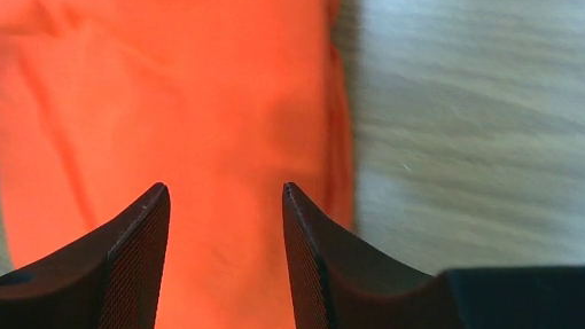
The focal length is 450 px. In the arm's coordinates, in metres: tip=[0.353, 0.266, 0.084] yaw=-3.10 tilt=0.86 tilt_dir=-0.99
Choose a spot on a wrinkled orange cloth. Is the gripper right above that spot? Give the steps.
Wrinkled orange cloth: pixel (176, 63)
Going straight down, the gripper lands at: (284, 165)
Offset right in the picture ~ -0.052 m
Offset up in the picture ~ 0.042 m
Picture right, in the arm's axes = (cos(yaw), sin(yaw)) = (cos(-3.10), sin(-3.10)) = (-0.999, -0.042)
Picture up, in the arm's axes = (-sin(yaw), cos(yaw)) = (0.042, -0.999)
Move = offset right * picture right + offset up * picture up = -0.052 * (-0.999, -0.042) + 0.042 * (0.042, -0.999) = (0.054, -0.040) m
New position = tip + move = (0.353, 0.266) + (0.054, -0.040) = (0.407, 0.226) m
Distance to move = sqrt(0.054**2 + (-0.040)**2) = 0.067 m
Lined up (within 0.02 m)? 0.067 >= 0.02, so no
